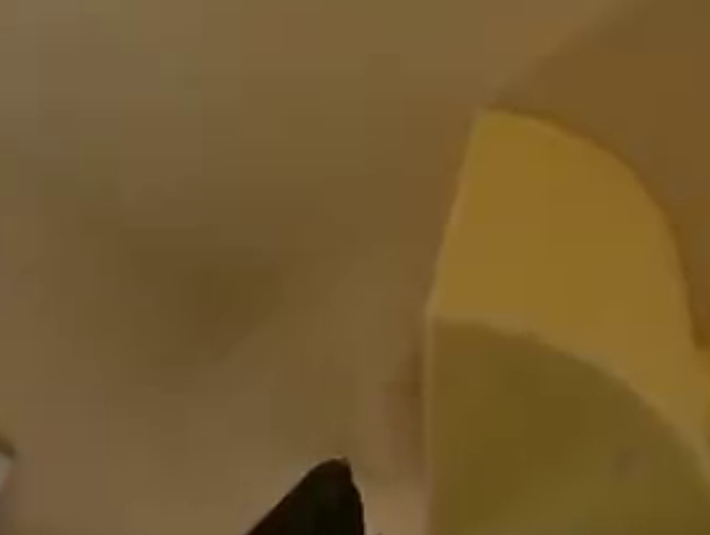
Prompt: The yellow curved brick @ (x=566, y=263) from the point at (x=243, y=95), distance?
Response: 37 millimeters

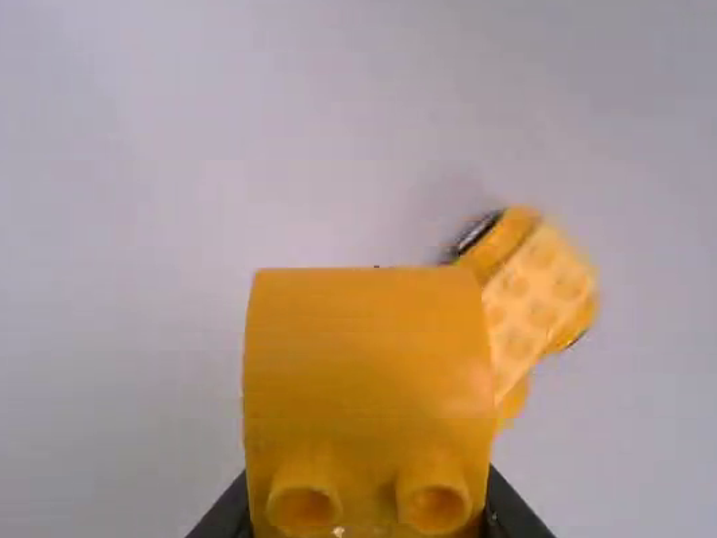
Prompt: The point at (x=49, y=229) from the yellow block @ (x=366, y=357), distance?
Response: 174 millimeters

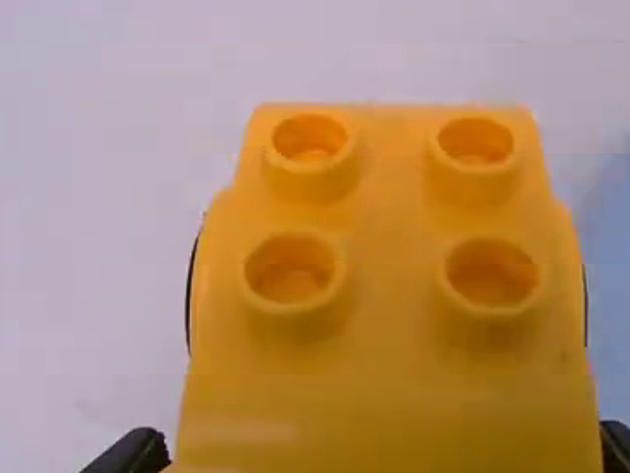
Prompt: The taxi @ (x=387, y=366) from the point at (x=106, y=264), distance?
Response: 137 millimeters

